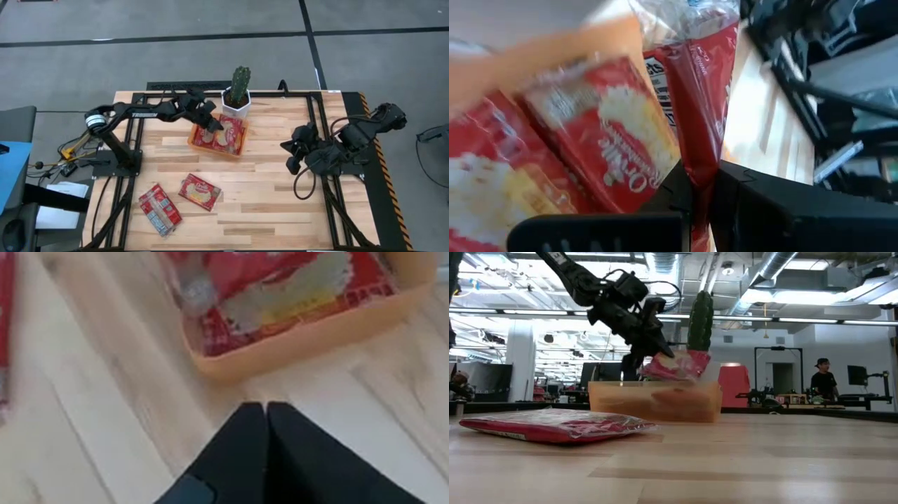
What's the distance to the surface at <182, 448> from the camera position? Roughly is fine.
420 mm.
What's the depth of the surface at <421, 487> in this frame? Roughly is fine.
395 mm.
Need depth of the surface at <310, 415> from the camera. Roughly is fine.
423 mm.
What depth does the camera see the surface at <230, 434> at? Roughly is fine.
89 mm.
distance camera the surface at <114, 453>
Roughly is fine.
421 mm.
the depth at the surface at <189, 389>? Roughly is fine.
438 mm.
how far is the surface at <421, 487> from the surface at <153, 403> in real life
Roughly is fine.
204 mm.
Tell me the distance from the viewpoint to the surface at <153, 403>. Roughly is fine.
436 mm.
